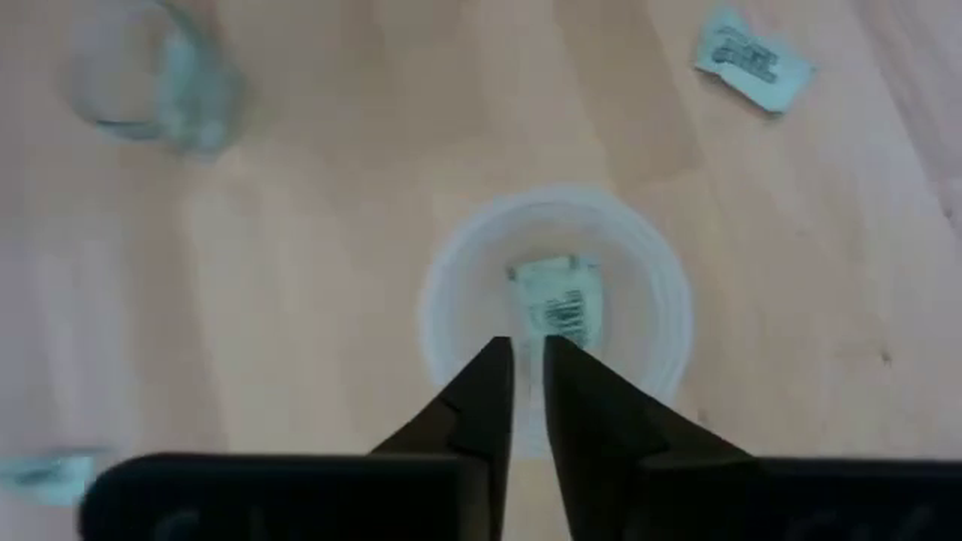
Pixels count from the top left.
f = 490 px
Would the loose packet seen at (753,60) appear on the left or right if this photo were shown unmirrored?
right
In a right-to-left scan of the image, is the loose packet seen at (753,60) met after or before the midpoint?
before
